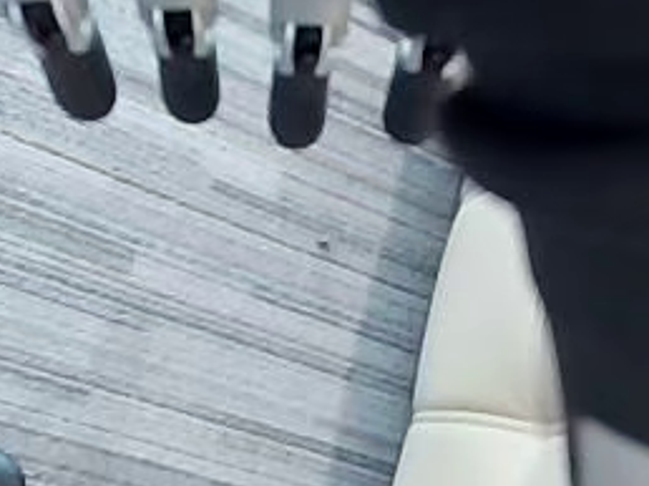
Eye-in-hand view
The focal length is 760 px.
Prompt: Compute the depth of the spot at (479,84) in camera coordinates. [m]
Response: 0.065 m.

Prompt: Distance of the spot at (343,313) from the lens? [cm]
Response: 66.1 cm.

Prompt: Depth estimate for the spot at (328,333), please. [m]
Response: 0.653 m.

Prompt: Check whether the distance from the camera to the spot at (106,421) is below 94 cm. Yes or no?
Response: Yes.

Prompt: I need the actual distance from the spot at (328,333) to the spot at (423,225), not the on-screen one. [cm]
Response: 14.1 cm.

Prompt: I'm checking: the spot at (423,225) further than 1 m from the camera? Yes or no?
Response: No.

